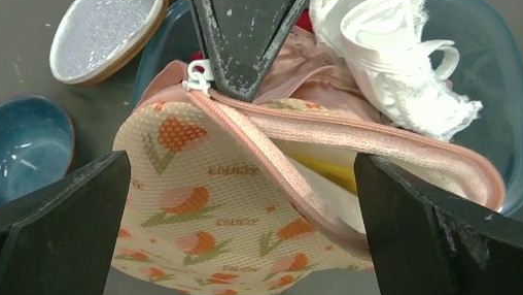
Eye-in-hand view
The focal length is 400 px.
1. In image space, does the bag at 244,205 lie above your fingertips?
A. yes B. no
B. no
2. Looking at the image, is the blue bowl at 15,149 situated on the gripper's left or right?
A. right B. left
B. left
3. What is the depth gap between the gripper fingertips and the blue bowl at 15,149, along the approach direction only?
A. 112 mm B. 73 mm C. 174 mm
C. 174 mm
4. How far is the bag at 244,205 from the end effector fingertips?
30 mm.
